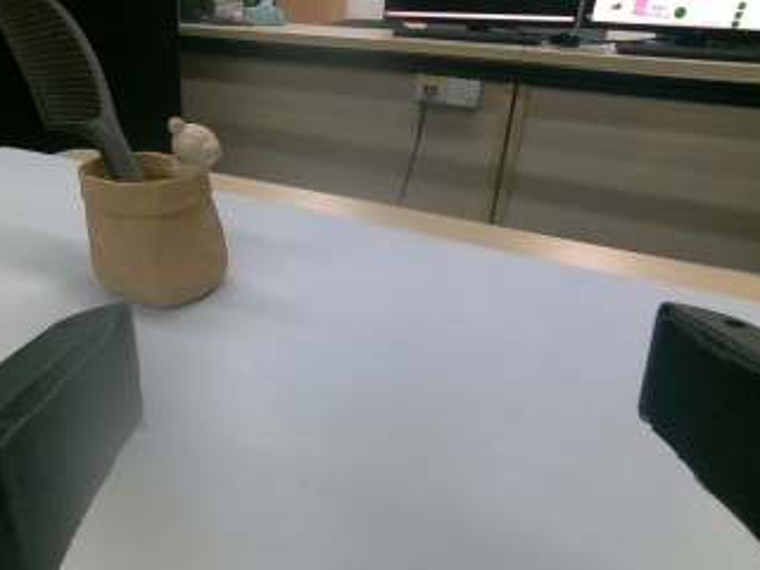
Query: Can you tell whether the small tan holder at (155, 229) is broader than 20 cm?
Result: no
Query: Please tell me the depth of the small tan holder at (155, 229) as seen from the camera.
Result: 29.1 cm
